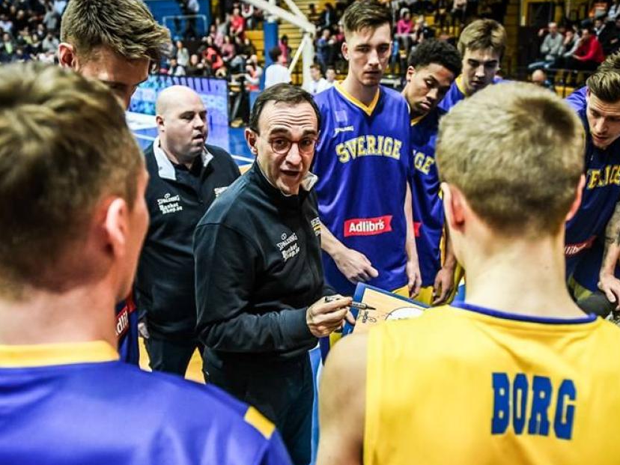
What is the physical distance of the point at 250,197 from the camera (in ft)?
8.15

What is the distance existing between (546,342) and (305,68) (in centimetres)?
1562

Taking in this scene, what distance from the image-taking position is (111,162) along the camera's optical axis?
3.33 ft

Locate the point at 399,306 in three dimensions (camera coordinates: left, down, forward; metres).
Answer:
(-0.36, 0.30, 2.53)

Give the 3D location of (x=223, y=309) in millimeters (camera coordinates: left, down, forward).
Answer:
(327, 292, 2378)

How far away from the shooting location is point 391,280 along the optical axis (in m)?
3.87

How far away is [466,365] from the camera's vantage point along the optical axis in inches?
46.9

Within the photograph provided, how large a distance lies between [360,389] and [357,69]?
2.78m

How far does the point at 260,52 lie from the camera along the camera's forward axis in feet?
71.7

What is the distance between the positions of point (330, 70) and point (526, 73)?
4.67 m

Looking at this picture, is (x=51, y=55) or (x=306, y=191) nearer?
(x=306, y=191)

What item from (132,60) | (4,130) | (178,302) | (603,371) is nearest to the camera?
(4,130)

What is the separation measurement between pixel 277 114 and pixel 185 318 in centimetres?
130

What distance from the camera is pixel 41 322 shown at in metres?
1.00

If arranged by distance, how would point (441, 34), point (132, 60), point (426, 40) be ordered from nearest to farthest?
point (132, 60) → point (426, 40) → point (441, 34)

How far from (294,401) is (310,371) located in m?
0.17

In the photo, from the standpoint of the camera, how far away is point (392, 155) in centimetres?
375

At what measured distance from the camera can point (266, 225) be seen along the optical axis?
248 cm

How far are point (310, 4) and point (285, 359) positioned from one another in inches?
874

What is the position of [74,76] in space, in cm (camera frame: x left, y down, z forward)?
(38, -26, 103)

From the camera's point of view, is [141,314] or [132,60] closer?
[132,60]

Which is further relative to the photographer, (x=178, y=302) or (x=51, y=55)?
(x=51, y=55)

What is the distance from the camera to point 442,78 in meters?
4.06
